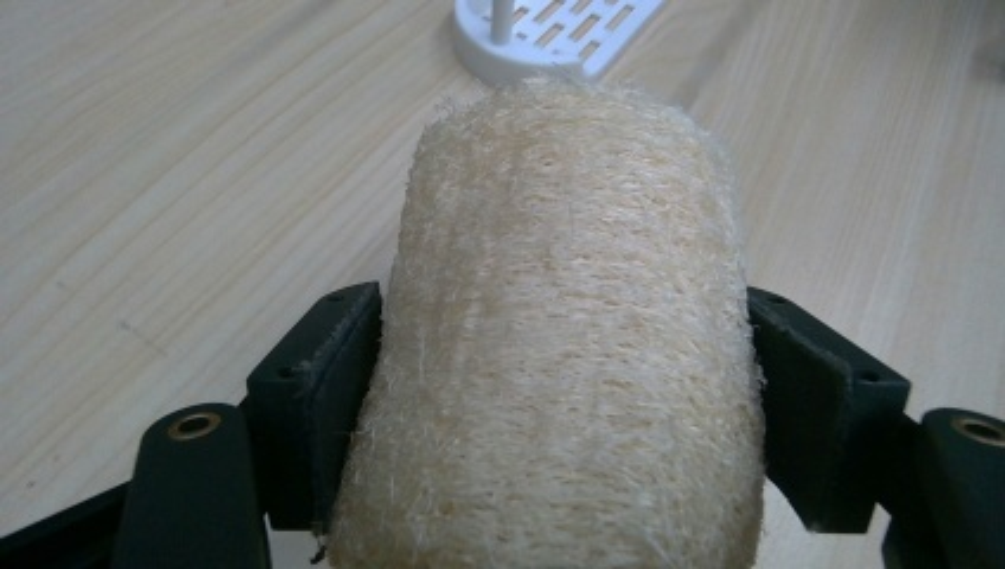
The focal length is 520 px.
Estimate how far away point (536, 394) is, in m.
0.060
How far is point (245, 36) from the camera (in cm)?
21.0
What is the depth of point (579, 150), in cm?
7.7
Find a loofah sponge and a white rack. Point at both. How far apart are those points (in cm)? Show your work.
Loofah sponge: at (558, 344), depth ≈ 6.3 cm
White rack: at (558, 29), depth ≈ 22.0 cm
Offset in the image plane ≈ 11.8 cm
Depth offset = 22.0 - 6.3 = 15.7 cm
Total distance = sqrt(offset in the image plane^2 + depth offset^2) = sqrt(11.8^2 + 15.7^2) = 19.6 cm
